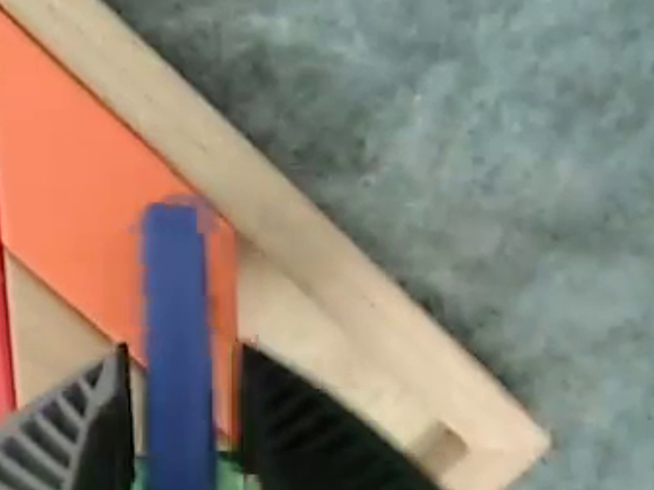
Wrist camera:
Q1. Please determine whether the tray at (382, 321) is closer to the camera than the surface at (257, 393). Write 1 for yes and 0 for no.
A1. 0

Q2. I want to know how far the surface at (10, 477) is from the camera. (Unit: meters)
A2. Estimated at 0.093 m.

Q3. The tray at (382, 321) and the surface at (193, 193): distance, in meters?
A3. 0.035 m

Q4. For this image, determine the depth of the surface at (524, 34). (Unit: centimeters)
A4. The depth is 13.8 cm.

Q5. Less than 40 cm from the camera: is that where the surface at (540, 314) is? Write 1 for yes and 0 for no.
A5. 1

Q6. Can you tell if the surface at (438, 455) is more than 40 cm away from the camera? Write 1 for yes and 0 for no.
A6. 0

